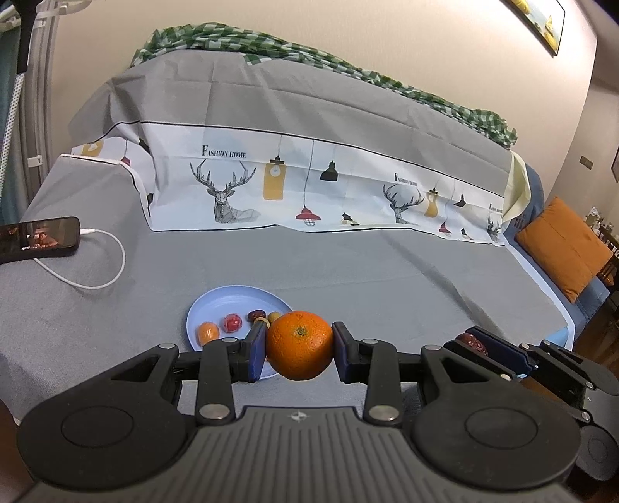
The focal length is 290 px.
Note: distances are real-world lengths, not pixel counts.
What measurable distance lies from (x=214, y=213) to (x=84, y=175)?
14.22 inches

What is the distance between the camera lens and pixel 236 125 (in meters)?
0.71

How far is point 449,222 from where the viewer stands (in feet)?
3.50

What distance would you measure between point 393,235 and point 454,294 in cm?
28.1

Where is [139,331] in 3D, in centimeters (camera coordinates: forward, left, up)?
(37.8, 24.7, -11.1)

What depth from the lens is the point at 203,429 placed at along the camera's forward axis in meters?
0.05

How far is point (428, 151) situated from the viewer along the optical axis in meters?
0.91

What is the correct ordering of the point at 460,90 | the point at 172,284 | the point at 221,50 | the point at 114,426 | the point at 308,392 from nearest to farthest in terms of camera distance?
the point at 114,426 < the point at 308,392 < the point at 172,284 < the point at 221,50 < the point at 460,90

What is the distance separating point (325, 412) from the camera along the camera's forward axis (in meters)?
0.06

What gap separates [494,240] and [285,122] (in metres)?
1.09

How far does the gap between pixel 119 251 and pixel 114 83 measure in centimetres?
53.8

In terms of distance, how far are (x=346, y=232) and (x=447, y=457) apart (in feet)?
2.64

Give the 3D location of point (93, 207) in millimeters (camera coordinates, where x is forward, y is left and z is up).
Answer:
(372, 338, 82)

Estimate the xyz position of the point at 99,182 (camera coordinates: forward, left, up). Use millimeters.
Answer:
(420, 372, 140)

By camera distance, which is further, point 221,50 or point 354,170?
point 354,170

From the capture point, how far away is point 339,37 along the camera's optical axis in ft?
2.48

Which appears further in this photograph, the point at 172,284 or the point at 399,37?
the point at 399,37

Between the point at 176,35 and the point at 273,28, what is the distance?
304mm

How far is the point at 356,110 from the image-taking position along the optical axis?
2.557 feet

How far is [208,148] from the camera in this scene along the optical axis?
0.71 meters

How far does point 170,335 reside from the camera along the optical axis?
1.349 feet

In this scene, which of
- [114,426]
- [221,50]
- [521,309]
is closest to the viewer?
[114,426]

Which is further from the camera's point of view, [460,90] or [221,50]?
[460,90]
